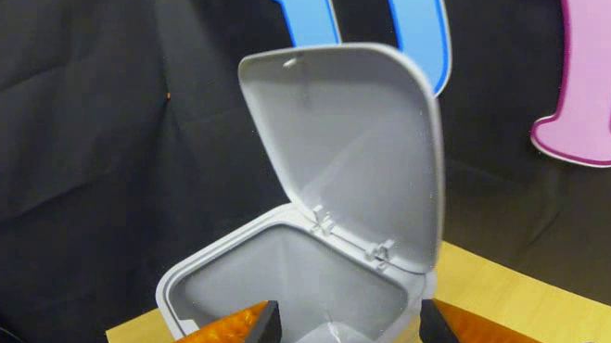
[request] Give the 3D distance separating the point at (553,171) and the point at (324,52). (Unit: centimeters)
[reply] It's about 31.1 centimeters.
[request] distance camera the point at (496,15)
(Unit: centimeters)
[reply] About 22.6 centimeters.
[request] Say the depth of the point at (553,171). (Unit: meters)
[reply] Looks like 0.269 meters.
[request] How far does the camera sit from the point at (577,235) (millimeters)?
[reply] Approximately 271 millimeters.
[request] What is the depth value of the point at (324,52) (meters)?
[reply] The depth is 0.183 meters.
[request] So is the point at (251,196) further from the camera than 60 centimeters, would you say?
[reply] Yes.
